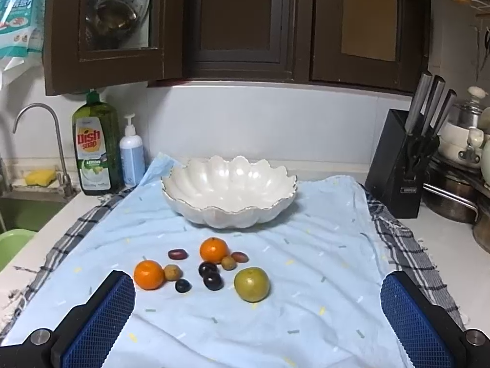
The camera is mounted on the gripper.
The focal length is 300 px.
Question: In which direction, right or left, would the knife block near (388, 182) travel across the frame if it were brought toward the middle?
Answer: Left.

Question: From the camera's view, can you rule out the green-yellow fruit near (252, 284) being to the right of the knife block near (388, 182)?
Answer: Yes.

